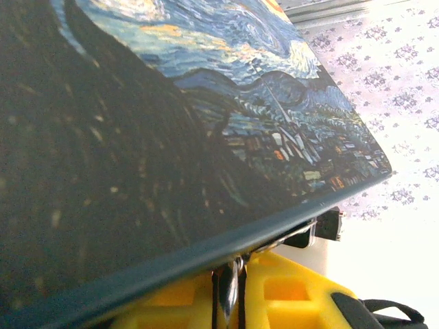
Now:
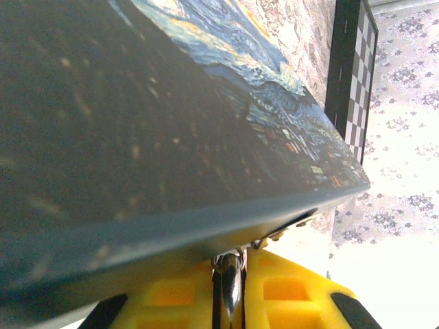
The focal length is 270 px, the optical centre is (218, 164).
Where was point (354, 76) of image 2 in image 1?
hidden
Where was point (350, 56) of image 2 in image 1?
hidden
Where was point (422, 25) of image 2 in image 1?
[328, 42]
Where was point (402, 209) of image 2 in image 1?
hidden
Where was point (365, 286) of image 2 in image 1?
hidden
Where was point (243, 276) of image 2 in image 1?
on the gripper
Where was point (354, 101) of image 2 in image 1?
hidden
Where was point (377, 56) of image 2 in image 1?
hidden
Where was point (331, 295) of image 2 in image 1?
on the gripper
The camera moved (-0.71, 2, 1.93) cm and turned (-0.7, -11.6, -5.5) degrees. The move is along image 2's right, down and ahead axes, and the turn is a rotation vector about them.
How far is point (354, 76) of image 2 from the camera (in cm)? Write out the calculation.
In image 1: hidden, so can't triangulate
Depth by eye ≈ 46.1 cm
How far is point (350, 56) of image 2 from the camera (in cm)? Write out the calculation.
In image 1: hidden, so can't triangulate
Depth by eye ≈ 44.5 cm
